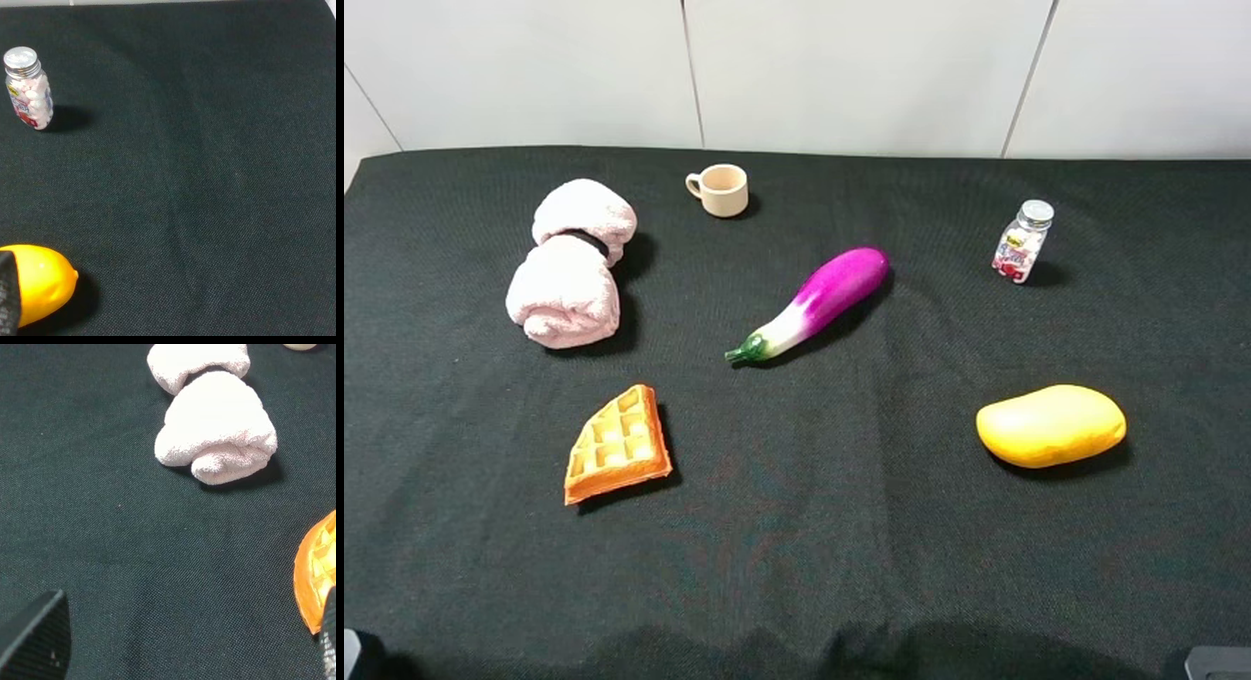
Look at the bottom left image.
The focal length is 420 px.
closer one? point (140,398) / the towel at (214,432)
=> Looks like the towel at (214,432).
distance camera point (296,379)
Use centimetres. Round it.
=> Somewhere near 47 centimetres.
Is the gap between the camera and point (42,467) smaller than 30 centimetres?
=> No.
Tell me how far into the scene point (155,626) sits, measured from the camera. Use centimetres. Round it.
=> The depth is 34 centimetres.
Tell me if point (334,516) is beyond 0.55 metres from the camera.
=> No.
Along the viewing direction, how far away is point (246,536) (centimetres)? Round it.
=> Roughly 37 centimetres from the viewpoint.
